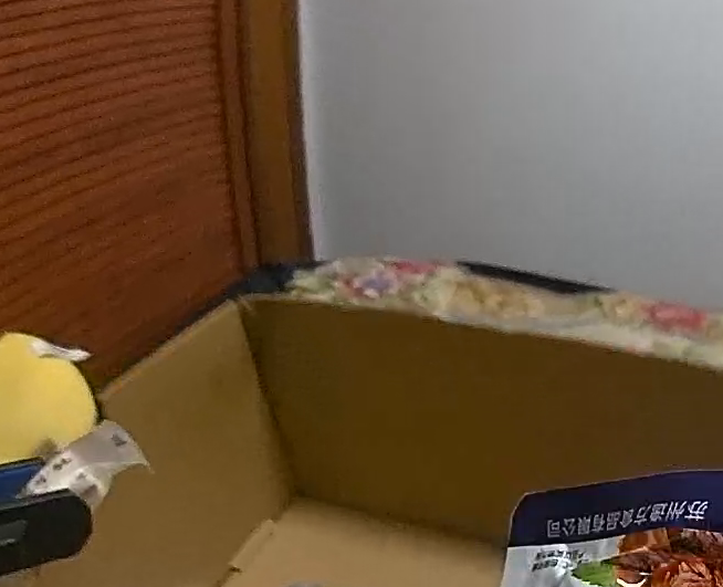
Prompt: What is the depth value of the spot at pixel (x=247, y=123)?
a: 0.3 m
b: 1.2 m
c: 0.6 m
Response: b

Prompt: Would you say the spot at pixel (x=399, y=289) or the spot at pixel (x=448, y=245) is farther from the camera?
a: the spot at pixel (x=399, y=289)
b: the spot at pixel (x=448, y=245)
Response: b

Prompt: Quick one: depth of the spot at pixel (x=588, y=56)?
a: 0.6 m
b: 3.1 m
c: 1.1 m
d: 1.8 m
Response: d

